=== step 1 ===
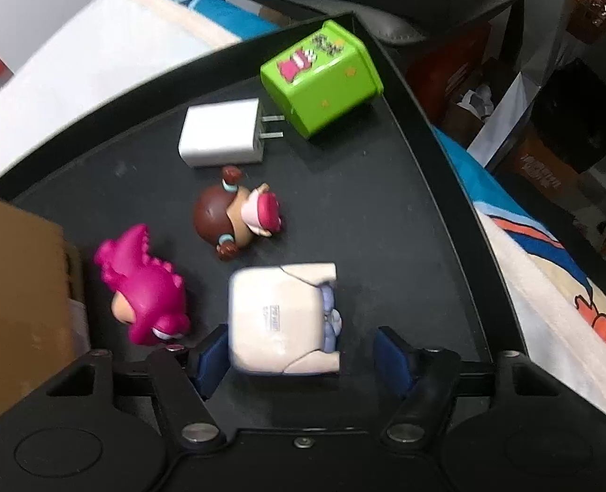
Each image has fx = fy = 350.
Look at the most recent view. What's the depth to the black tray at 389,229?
The camera is 179 mm from the black tray at 389,229.
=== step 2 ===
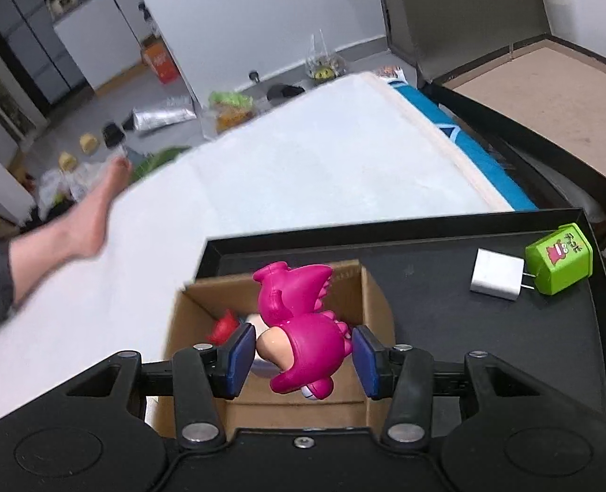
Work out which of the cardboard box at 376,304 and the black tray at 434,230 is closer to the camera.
That's the cardboard box.
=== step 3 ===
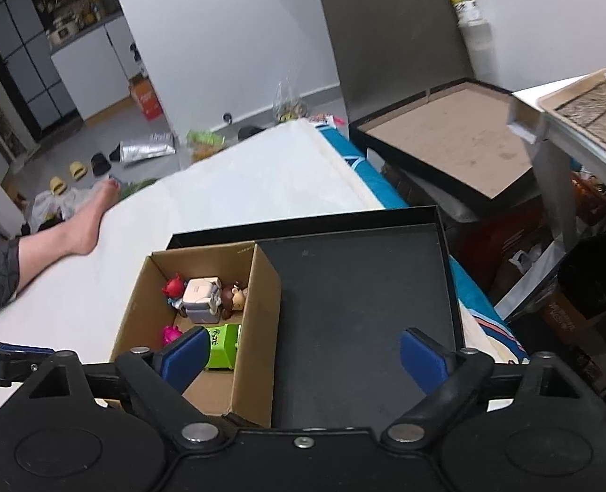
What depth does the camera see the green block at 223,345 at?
About 360 mm from the camera.
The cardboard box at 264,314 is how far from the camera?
It's roughly 369 mm from the lens.
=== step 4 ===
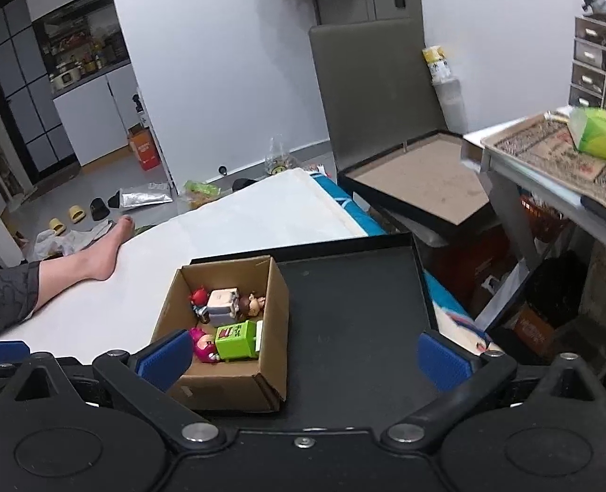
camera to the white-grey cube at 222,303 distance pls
Approximately 506 mm.
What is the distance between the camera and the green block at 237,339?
About 448 mm.
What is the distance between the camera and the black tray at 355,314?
511 mm from the camera.
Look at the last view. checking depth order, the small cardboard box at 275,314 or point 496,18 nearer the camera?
Going with the small cardboard box at 275,314.
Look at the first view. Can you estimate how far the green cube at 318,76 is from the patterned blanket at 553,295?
Approximately 167 mm.
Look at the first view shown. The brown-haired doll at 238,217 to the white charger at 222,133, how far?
Looks like 58 mm.
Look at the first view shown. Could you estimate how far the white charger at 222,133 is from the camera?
Depth: 191 mm.
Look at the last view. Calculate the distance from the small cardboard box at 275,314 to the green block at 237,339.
They're about 62 mm apart.
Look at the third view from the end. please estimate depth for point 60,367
Close to 386 mm.
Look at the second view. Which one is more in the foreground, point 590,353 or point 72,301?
That's point 590,353.
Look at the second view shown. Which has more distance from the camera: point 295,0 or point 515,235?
The more distant is point 295,0.
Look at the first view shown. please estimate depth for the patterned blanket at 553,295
148 mm.
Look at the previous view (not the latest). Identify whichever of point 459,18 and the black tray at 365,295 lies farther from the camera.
Point 459,18.
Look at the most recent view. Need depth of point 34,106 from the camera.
Approximately 2385 mm.
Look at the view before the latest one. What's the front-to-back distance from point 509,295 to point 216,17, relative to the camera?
597 mm more distance.
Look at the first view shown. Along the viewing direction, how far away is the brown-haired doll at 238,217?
It's 168 mm away.
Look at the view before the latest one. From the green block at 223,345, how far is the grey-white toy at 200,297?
About 81 mm apart.
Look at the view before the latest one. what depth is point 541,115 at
Looks like 244 mm.
